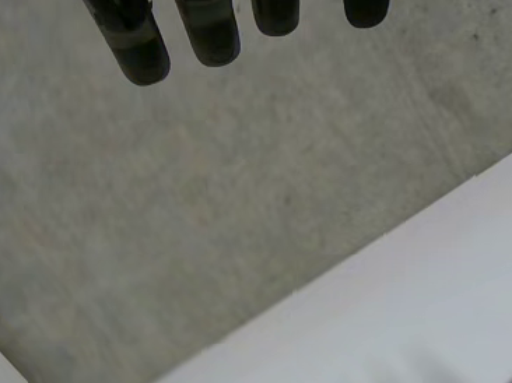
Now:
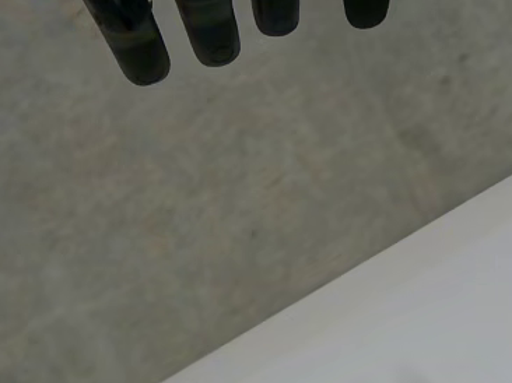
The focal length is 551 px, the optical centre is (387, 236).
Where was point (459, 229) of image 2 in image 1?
[495, 189]
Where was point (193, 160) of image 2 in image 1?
[226, 128]
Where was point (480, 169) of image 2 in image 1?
out of view
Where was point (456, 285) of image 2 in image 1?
[498, 244]
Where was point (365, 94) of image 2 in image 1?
[395, 54]
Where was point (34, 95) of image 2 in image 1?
[65, 69]
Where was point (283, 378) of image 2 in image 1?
[329, 341]
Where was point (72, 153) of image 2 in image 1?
[106, 126]
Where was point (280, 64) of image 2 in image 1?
[308, 27]
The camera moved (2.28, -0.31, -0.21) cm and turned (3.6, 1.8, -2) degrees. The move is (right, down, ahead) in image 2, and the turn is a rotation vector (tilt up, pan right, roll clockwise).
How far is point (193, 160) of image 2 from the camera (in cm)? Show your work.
In image 1: (226, 128)
Lens distortion: small
With the camera's turn undone = (226, 128) rotated by (-3.6, -1.8, 2) degrees = (212, 157)
Parallax in x = 212 - 193 = 19 px
Pixels from centre = 212 - 387 = -175 px
Depth = (focal length * move right - pixels from centre * move ahead) / parallax = (551 * 2.28 - (-175) * (-0.21)) / 19 = (1256.28 - 36.75) / 19 = 1219.53 / 19 = 64.2 cm
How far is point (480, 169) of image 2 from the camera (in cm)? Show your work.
In image 1: out of view, so can't triangulate
Estimated depth ~ 73.7 cm
